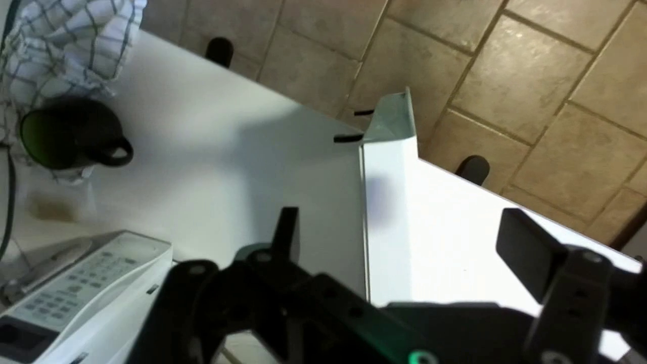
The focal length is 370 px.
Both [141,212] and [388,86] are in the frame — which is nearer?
[141,212]

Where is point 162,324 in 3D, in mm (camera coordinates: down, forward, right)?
(33, 87, -38)

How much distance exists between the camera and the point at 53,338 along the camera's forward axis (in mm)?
437

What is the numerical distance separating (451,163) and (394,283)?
1.080 m

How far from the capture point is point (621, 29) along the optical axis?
1.046 m

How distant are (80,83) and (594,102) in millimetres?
1313

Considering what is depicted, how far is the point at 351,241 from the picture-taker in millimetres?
582

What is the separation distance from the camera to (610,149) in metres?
1.159

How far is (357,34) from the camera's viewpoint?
1183mm

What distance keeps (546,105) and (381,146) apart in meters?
1.145

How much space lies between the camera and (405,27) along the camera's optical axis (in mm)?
1150

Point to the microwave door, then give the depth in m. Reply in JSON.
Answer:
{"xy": [388, 223], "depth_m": 0.250}

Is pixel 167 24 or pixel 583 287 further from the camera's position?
pixel 167 24

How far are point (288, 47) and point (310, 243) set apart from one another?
853 mm

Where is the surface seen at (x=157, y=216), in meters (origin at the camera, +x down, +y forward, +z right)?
(0.057, 0.640, -0.290)

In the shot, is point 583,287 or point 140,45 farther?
point 140,45

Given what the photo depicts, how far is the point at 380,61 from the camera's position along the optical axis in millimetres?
1198

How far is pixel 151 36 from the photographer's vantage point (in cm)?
53.7
